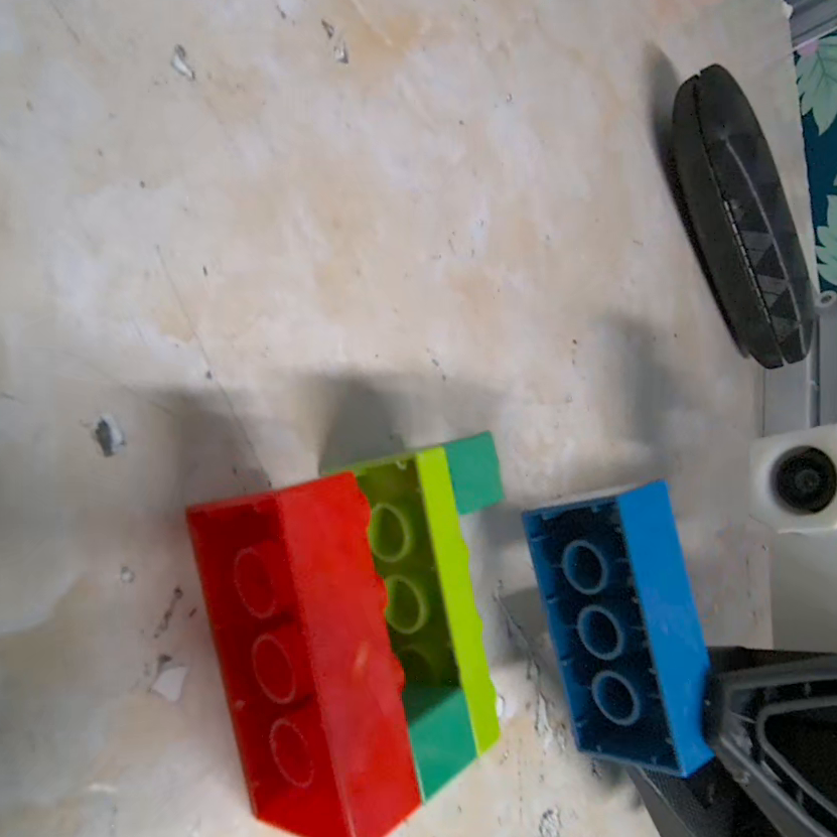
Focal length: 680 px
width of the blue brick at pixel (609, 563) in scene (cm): 4
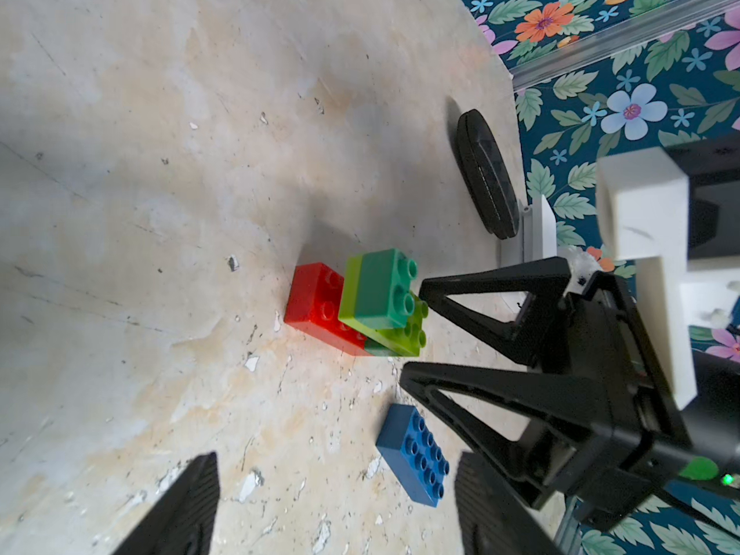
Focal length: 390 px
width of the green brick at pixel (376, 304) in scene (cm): 3
